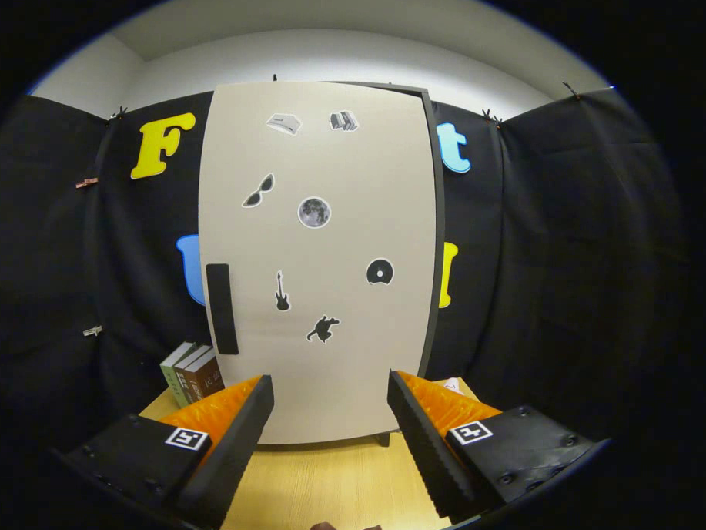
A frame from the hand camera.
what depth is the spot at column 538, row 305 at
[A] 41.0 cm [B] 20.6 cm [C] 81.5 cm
[C] 81.5 cm
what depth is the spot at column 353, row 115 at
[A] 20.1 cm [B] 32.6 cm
[B] 32.6 cm
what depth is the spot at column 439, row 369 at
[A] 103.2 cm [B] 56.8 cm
[A] 103.2 cm
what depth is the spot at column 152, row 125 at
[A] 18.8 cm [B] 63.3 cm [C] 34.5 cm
[B] 63.3 cm
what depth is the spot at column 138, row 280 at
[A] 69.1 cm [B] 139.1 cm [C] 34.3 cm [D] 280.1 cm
[A] 69.1 cm
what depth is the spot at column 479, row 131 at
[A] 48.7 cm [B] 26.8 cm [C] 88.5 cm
[C] 88.5 cm
